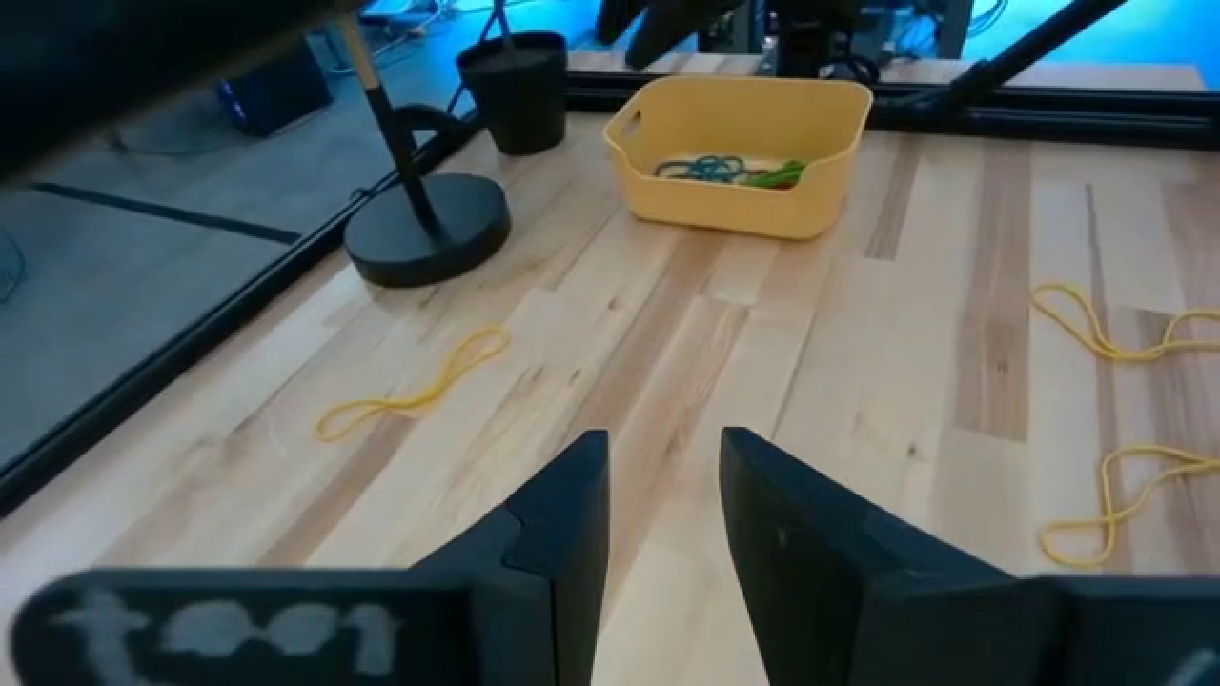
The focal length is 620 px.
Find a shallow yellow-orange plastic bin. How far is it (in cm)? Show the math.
Position in the image: (776, 121)
Edge pixels: (607, 141), (852, 163)
Span in the image = √((852 - 607)² + (163 - 141)²) = 246 px
Actual span ≈ 21.0 cm
Depth = focal length × actual span / span in the image = 620 × 21.0 / 246 = 52.9 cm
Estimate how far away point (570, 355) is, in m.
0.45
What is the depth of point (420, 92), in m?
3.18
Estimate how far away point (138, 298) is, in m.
2.24
